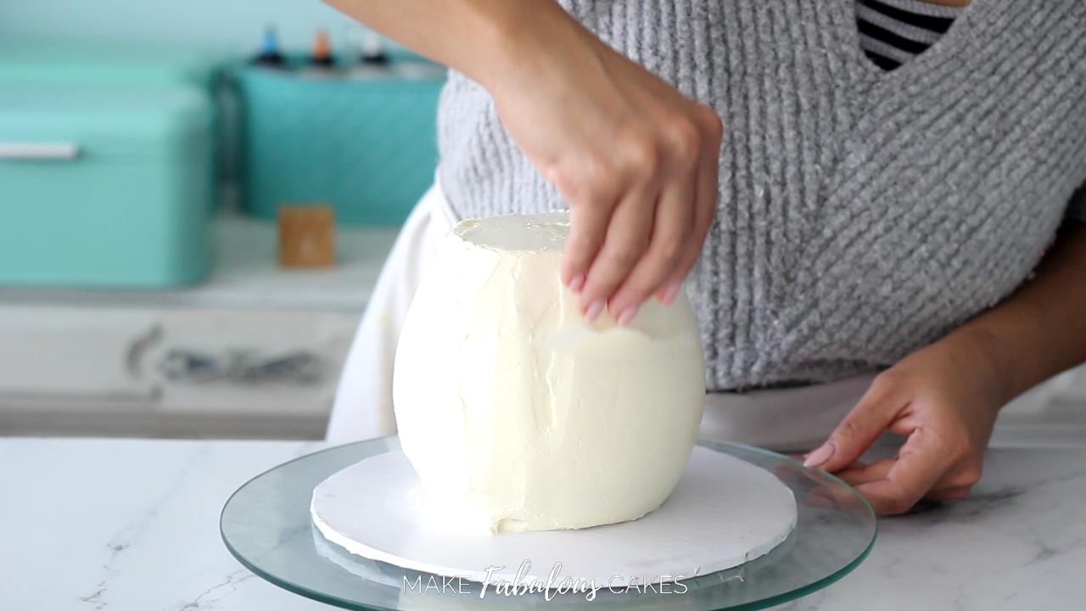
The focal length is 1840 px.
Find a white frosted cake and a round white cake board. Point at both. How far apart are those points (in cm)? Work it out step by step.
White frosted cake: pixel (539, 387), depth ≈ 93.0 cm
Round white cake board: pixel (603, 555), depth ≈ 90.0 cm
Gap across the image ≈ 8.7 cm
Depth gap = 93.0 - 90.0 = 3.0 cm
Straight-line distance = √(gap across the image² + depth gap²) = √(8.7² + 3.0²) = 9.2 cm
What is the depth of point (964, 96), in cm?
117.2
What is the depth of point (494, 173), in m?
1.254
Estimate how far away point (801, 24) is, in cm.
115.7
